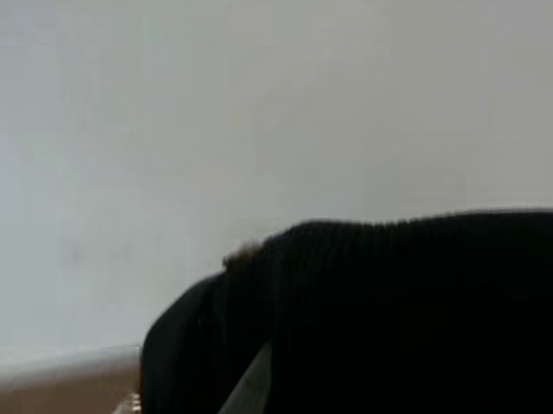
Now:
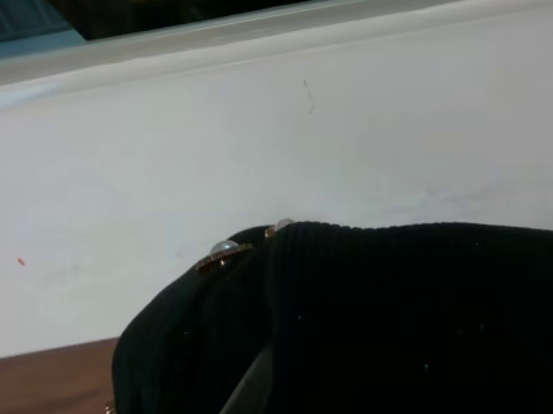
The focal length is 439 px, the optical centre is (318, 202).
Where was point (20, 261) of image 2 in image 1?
out of view
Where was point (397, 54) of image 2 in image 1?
[239, 5]
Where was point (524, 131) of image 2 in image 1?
[427, 128]
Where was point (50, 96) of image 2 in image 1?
out of view
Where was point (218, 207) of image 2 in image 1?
[8, 219]
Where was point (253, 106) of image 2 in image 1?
[32, 71]
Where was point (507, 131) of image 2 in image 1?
[406, 127]
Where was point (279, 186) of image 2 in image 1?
[93, 191]
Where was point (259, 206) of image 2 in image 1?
[69, 219]
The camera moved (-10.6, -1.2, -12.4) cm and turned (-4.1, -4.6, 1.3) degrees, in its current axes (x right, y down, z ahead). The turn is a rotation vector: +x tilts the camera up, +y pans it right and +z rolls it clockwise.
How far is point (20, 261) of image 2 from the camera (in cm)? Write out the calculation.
Match in image 1: out of view, so can't triangulate
Estimated depth ≈ 50.0 cm
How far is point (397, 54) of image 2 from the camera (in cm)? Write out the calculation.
Match in image 1: (239, 5)
Lens distortion: small
Corrected for the turn = (239, 5) rotated by (4.1, 4.6, -1.3) degrees = (268, -30)
Parallax in x = 268 - 397 = -129 px
Pixels from centre = 268 - 318 = -50 px
Depth = (focal length * move right - pixels from centre * move ahead) / parallax = (439 * (-10.6) - (-50) * (-12.4)) / (-129) = (-4653.4 - 620) / (-129) = -5273.4 / (-129) = 40.9 cm
